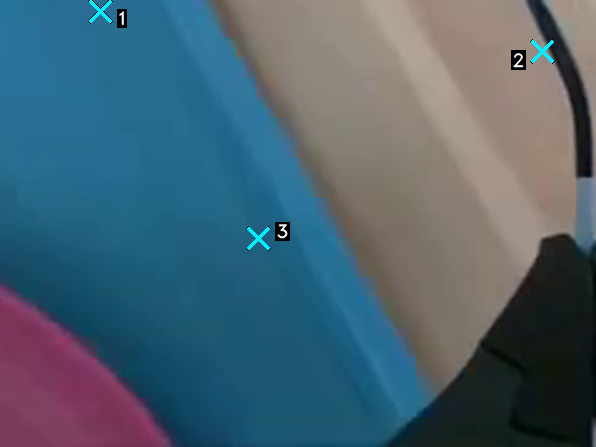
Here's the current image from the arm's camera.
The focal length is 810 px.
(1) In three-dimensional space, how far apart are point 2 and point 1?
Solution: 4.9 in
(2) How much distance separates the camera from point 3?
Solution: 9.3 in
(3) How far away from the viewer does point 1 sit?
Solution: 9.5 in
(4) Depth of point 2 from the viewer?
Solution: 8.8 in
